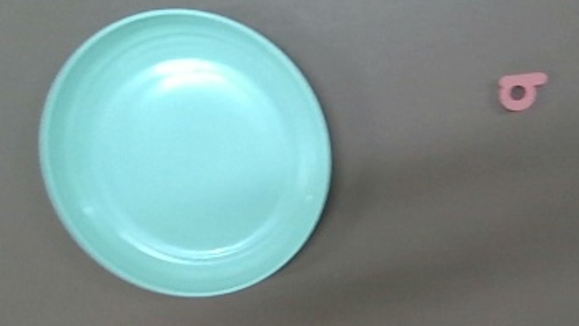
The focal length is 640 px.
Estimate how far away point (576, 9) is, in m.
0.437
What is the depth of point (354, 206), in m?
0.474
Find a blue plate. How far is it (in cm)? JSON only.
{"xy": [185, 137], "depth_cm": 45.4}
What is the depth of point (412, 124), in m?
0.458
